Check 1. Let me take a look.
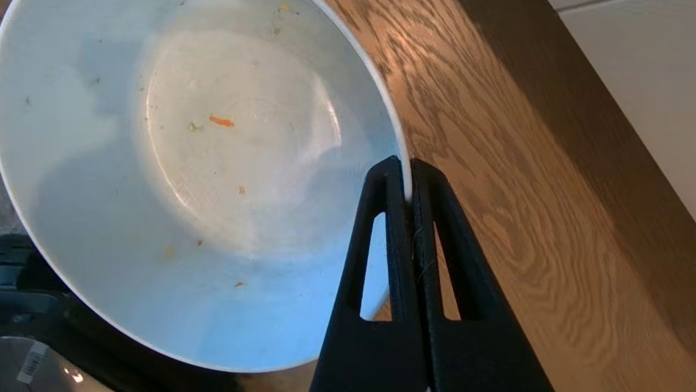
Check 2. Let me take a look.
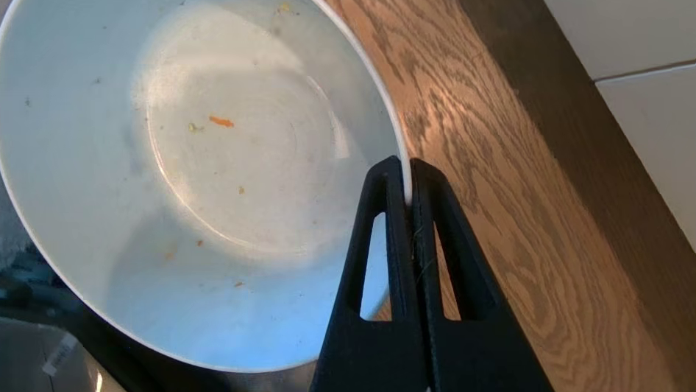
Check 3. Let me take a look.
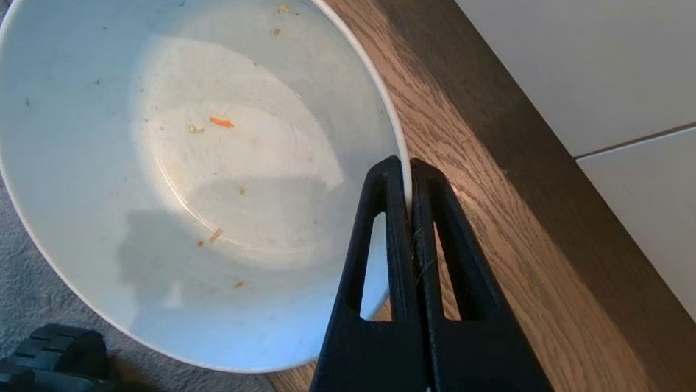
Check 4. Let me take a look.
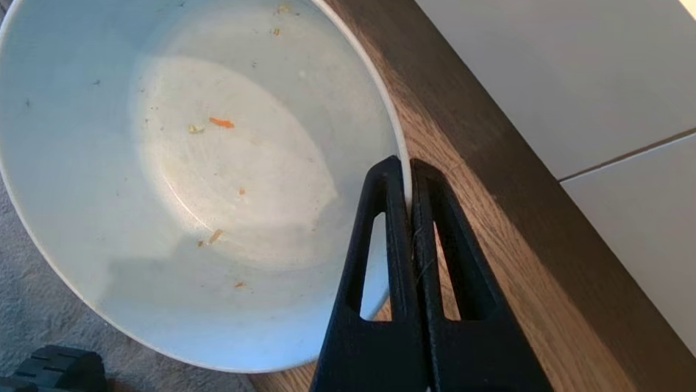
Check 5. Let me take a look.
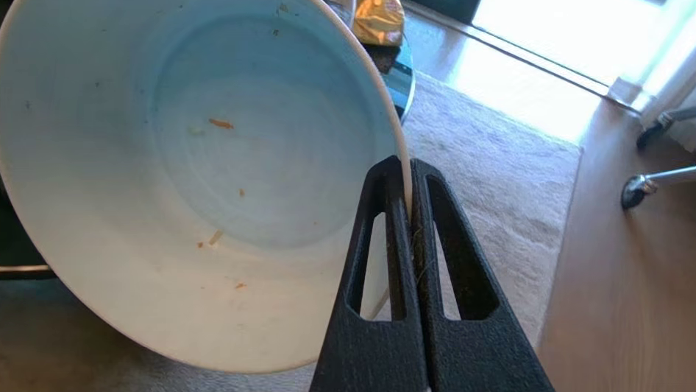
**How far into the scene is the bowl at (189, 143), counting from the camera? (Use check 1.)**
16.4 centimetres

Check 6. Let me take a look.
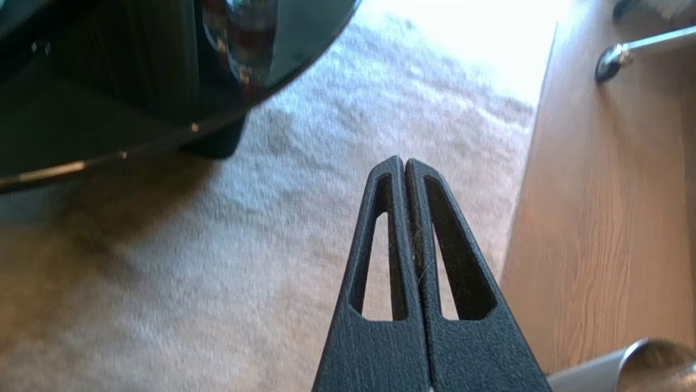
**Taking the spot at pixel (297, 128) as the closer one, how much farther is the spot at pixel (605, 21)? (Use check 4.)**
18.4 centimetres

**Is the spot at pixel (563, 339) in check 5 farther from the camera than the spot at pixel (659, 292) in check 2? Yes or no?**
Yes

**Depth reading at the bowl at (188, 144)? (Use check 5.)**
17.6 centimetres

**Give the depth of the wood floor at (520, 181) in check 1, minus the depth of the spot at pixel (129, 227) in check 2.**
46.2 centimetres

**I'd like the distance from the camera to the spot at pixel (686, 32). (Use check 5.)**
147.0 centimetres

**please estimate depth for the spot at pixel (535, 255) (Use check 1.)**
65.5 centimetres

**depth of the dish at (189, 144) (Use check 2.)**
17.0 centimetres

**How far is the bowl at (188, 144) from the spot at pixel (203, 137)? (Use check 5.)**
0.6 centimetres

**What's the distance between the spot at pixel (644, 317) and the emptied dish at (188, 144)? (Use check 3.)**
67.7 centimetres

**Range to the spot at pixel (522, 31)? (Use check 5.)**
187.0 centimetres

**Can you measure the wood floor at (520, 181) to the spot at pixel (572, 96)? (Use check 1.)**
12.6 centimetres

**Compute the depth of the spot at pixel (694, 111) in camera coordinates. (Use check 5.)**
140.3 centimetres

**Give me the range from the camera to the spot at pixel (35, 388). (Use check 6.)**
65.8 centimetres

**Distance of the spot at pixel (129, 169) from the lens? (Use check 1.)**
16.1 centimetres

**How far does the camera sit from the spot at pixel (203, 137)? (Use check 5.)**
17.5 centimetres

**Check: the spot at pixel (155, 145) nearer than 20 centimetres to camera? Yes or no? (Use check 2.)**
Yes

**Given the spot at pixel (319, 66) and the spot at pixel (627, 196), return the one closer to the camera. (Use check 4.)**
The spot at pixel (319, 66)

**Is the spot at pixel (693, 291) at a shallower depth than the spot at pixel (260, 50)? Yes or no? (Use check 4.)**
No

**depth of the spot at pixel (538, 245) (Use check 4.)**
66.6 centimetres

